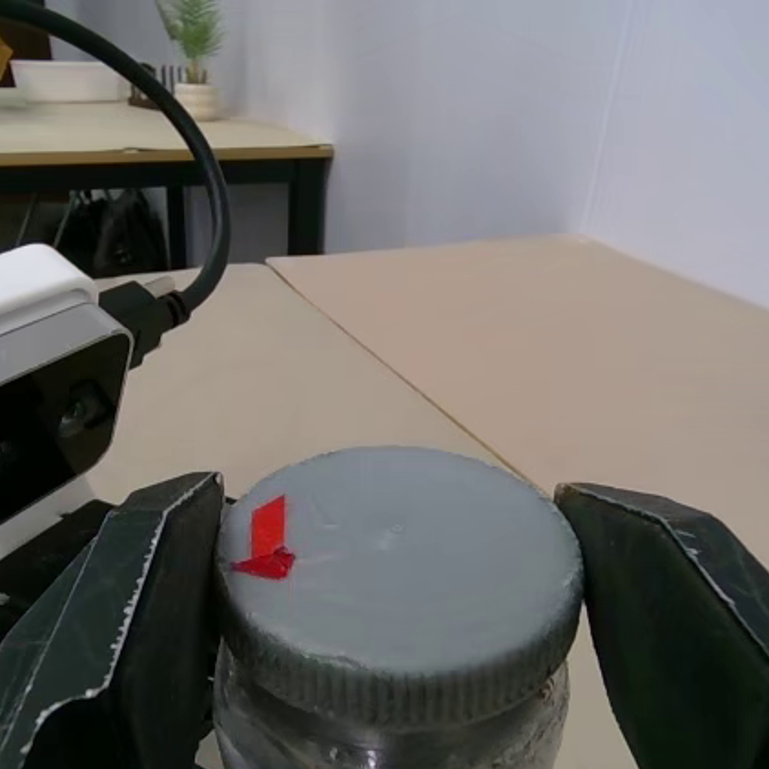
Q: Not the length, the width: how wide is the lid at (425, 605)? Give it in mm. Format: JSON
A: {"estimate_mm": 42}
